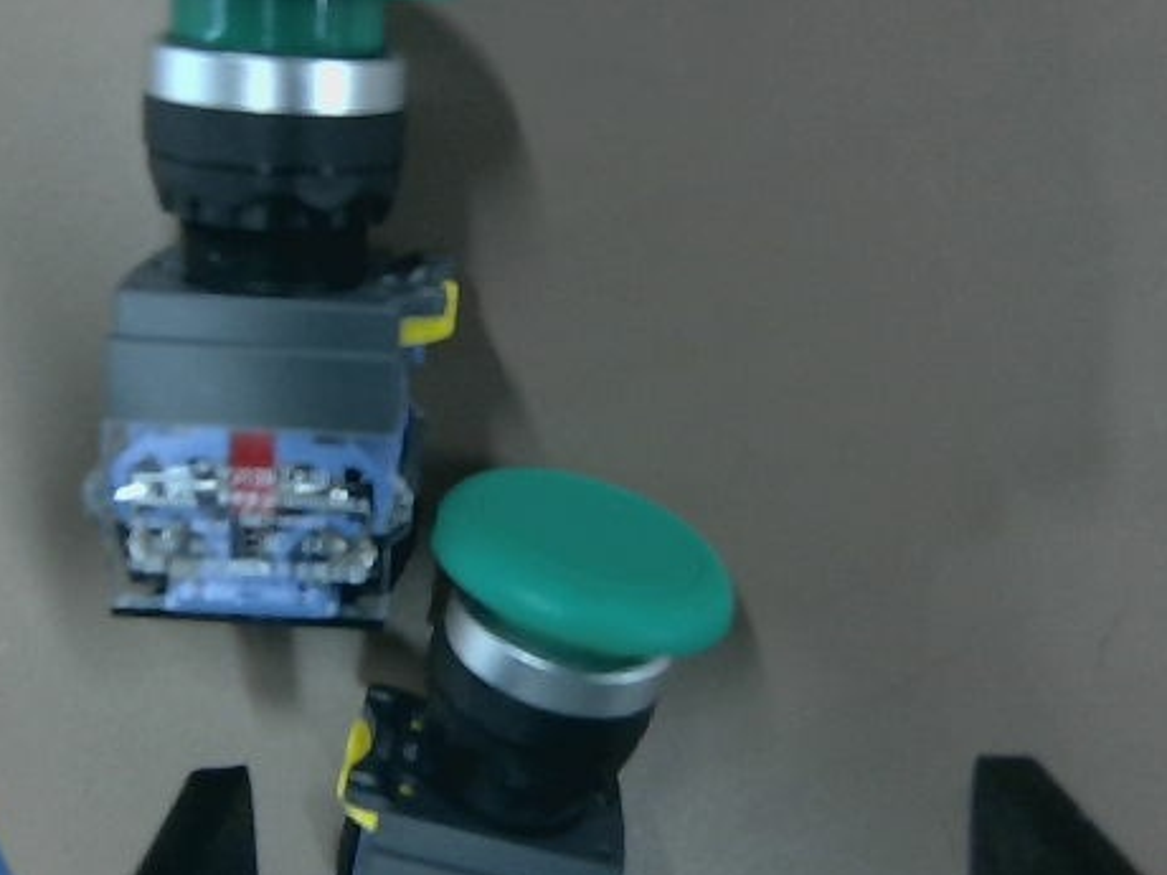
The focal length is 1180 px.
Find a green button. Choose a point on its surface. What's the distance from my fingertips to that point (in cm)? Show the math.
Where the fingertips would meet: at (603, 789), depth: about 16.0 cm
Green button: at (574, 559), depth: about 14.0 cm
Ahead = object depth - fingertip depth = 14.0 - 16.0 = -2.0 cm
Right of the fingertips: about -0.5 cm
Down from the fingertips: about -3.5 cm
Distance = sqrt(ahead^2 + right^2 + down^2) = sqrt((-2.0)^2 + (-0.5)^2 + (-3.5)^2) = 4.1 cm
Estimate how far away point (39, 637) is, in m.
0.171
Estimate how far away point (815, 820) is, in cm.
18.0
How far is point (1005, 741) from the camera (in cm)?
17.7
